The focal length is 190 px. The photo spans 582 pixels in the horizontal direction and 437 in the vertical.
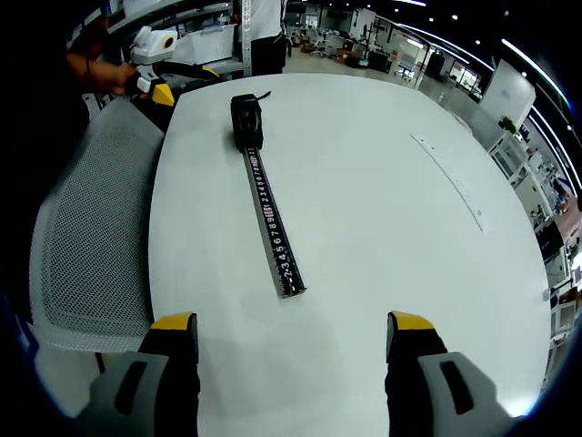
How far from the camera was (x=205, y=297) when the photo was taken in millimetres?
187

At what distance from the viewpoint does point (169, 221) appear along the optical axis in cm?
22.7

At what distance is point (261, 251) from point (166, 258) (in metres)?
0.124

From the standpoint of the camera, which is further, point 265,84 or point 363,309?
point 265,84

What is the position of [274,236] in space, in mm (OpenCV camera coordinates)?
(-22, 12, 216)

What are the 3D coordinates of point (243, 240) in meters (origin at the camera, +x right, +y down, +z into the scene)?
(-0.060, 0.018, 0.224)

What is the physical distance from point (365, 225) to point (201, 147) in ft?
1.002

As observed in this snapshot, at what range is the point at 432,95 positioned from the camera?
2991 millimetres

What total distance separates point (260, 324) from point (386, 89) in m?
0.865

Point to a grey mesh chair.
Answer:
[86,247]

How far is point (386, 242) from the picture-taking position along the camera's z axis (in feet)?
0.772

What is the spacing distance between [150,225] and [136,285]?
8.9cm

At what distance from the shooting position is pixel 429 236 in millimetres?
246

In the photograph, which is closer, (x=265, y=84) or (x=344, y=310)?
(x=344, y=310)

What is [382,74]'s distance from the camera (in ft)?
10.343

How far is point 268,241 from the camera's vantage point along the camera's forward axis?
21.5 centimetres

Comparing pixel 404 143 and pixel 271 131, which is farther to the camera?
pixel 404 143

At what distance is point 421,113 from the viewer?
498 mm
